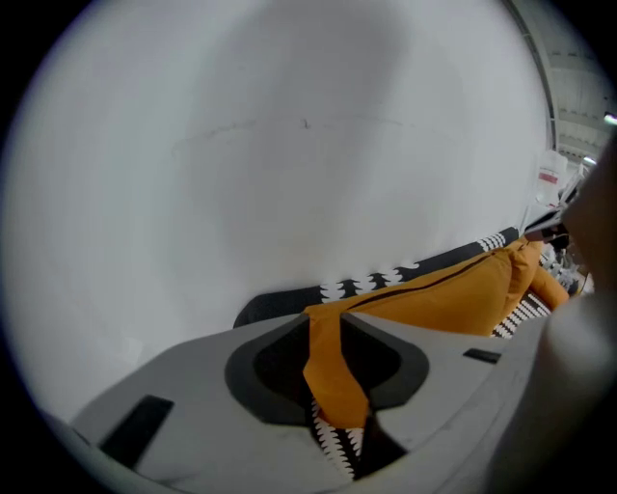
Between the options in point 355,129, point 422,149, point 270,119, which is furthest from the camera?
point 422,149

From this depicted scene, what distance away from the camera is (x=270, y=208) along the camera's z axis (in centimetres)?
19.6

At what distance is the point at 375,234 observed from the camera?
0.844ft

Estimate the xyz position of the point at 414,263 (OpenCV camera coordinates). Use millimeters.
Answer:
(242, 49, 311)

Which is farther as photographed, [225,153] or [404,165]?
[404,165]

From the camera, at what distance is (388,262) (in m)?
0.297

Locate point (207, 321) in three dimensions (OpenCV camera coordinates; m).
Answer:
(-0.236, 0.173, 0.256)

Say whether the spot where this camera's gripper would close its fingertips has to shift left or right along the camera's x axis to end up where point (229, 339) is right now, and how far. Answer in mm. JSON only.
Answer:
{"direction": "left", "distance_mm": 53}

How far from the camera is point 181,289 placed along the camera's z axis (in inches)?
8.29

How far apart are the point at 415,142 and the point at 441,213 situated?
0.606ft

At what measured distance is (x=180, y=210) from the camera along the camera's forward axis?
6.34 inches

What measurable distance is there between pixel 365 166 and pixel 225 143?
19.4cm

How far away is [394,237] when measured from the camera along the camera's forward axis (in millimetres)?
271

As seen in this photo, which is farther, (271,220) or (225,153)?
(271,220)

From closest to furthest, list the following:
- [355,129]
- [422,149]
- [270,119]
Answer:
[270,119] → [355,129] → [422,149]

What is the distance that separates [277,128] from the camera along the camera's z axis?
0.147 m

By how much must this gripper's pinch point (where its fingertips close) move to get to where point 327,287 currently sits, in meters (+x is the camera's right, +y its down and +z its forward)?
(0.017, 0.030, 0.161)

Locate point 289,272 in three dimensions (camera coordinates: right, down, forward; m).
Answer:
(-0.043, 0.051, 0.250)

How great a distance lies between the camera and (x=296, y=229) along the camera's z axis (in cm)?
22.0

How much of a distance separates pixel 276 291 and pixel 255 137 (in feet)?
0.820

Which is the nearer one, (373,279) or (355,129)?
(355,129)

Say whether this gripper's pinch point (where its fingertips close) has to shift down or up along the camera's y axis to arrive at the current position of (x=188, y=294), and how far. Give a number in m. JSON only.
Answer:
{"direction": "down", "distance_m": 0.045}

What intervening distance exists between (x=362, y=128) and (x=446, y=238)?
368 mm

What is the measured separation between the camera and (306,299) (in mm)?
252

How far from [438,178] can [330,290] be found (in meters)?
0.319

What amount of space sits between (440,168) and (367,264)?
253 millimetres

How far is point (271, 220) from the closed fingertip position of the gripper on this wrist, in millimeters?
147
